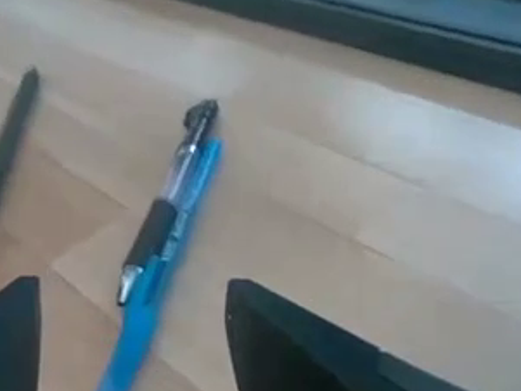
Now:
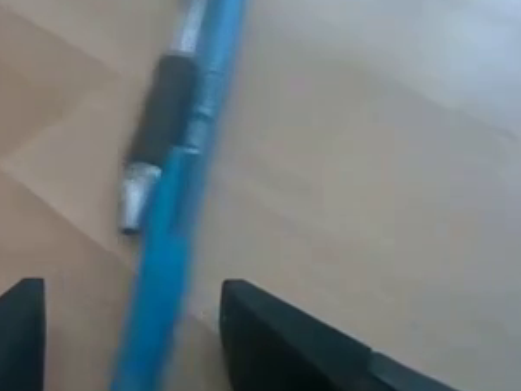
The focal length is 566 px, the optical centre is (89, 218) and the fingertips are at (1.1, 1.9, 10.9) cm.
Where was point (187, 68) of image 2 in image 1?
[169, 208]
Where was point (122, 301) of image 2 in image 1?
[111, 342]
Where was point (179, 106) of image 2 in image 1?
[161, 231]
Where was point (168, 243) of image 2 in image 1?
[143, 311]
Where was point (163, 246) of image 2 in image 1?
[140, 313]
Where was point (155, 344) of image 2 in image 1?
[131, 366]
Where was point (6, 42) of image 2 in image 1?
[61, 189]
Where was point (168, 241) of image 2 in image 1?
[144, 310]
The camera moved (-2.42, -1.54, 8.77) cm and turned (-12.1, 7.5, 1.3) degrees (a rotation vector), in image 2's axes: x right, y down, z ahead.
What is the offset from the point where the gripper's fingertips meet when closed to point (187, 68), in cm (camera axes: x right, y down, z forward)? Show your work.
Same point in image 1: (169, 208)
Lens distortion: small
Without the rotation = (169, 208) rotated by (12.1, -7.5, -1.3) degrees = (94, 86)
Parallax in x = 94 − 187 = -93 px
Pixels from centre = 94 − 89 = 5 px
Depth = (focal length × move right − pixels from centre × move ahead) ÷ parallax = (566 × (-2.42) − 5 × 8.77) ÷ (-93) = (-1369.72 − 43.85) ÷ (-93) = -1413.57 ÷ (-93) = 15.2 cm
Right of the camera = (x − centre x) × depth ÷ focal length = (187 − 89) × 15.2 ÷ 566 = 2.6 cm
Down from the camera = (y − centre y) × depth ÷ focal length = (68 − 218) × 15.2 ÷ 566 = -4.0 cm
From the fingertips = (right, down, depth) − fingertips = (2.6, -4.0, 15.2) − (1.1, 1.9, 10.9) = (1.5, -5.9, 4.3) cm
Between the fingers? no
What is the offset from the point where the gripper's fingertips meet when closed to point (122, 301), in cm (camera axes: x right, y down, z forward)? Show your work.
Same point in image 1: (111, 342)
Lens distortion: small
Without the rotation = (111, 342) rotated by (12.1, -7.5, -1.3) degrees = (38, 221)
Parallax in x = 38 − 122 = -84 px
Pixels from centre = 38 − 89 = -51 px
Depth = (focal length × move right − pixels from centre × move ahead) ÷ parallax = (566 × (-2.42) − (-51) × 8.77) ÷ (-84) = (-1369.72 − (-447.27)) ÷ (-84) = -922.45 ÷ (-84) = 11.0 cm
Right of the camera = (x − centre x) × depth ÷ focal length = (122 − 89) × 11.0 ÷ 566 = 0.6 cm
Down from the camera = (y − centre y) × depth ÷ focal length = (301 − 218) × 11.0 ÷ 566 = 1.6 cm
From the fingertips = (right, down, depth) − fingertips = (0.6, 1.6, 11.0) − (1.1, 1.9, 10.9) = (-0.5, -0.3, 0.1) cm
Between the fingers? yes
